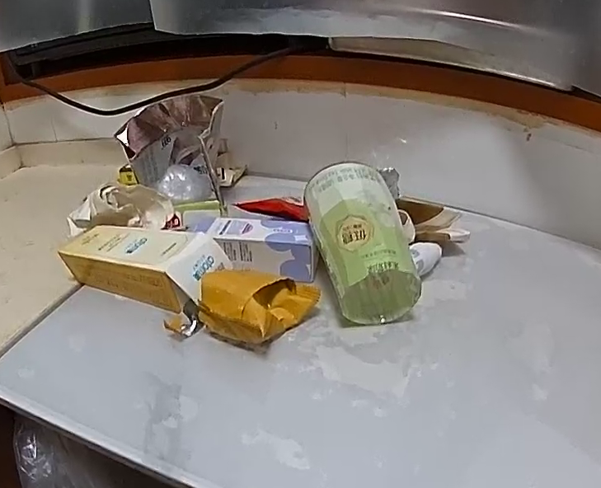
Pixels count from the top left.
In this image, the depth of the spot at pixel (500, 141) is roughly 19.3 inches.
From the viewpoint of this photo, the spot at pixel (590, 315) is 14.8 inches away.
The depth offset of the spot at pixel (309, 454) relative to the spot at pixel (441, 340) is -3.4 inches.
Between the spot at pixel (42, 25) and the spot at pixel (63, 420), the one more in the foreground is the spot at pixel (63, 420).
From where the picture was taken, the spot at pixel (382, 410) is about 11.4 inches away.
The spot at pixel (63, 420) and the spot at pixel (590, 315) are 16.3 inches apart.
